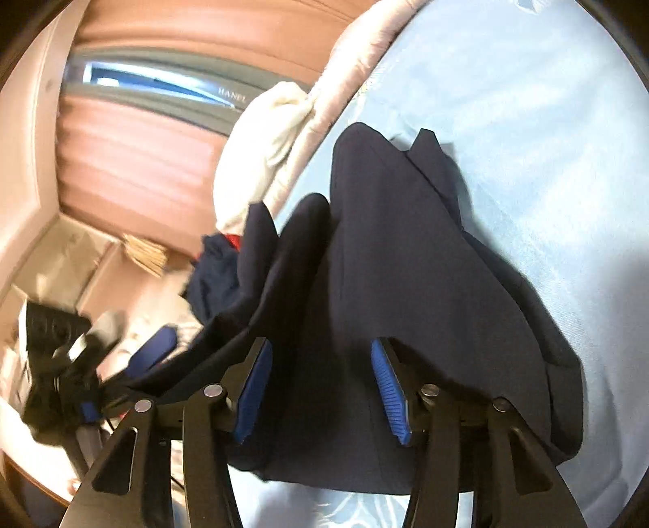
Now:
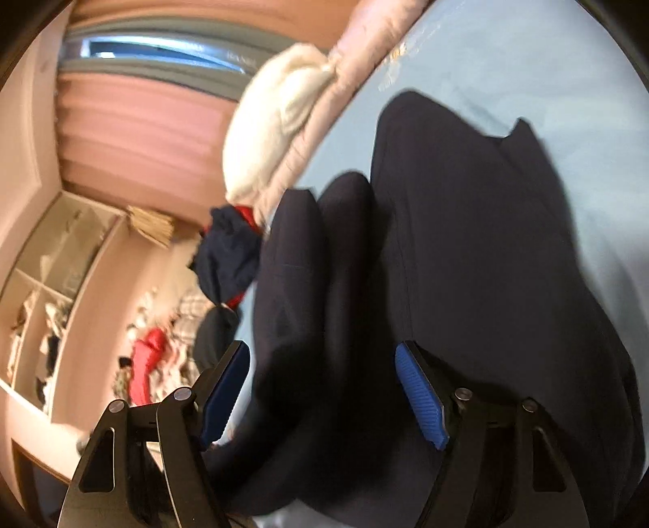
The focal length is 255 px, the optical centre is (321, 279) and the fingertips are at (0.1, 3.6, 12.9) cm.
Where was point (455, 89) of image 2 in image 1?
[398, 116]
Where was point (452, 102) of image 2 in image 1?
[395, 127]
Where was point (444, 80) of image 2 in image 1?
[393, 109]
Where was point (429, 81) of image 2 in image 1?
[384, 111]
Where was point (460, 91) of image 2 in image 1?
[401, 116]
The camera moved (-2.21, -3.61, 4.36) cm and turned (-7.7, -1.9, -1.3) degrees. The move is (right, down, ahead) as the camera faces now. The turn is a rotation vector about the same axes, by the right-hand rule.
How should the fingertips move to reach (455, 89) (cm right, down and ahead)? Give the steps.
In image 1: (398, 116)
Lens distortion: too large to triangulate
Depth ≈ 14.5 cm
Right of the camera ≈ 11.2 cm
Down from the camera ≈ -15.8 cm
From the fingertips = (right, down, depth) − fingertips = (11.2, -15.8, 14.5) − (0.1, 3.6, 12.9) = (11.1, -19.4, 1.6) cm
Between the fingers? no
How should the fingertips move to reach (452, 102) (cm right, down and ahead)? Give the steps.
In image 1: (395, 127)
Lens distortion: too large to triangulate
Depth ≈ 15.0 cm
Right of the camera ≈ 10.7 cm
Down from the camera ≈ -14.5 cm
From the fingertips = (right, down, depth) − fingertips = (10.7, -14.5, 15.0) − (0.1, 3.6, 12.9) = (10.6, -18.1, 2.1) cm
Between the fingers? no
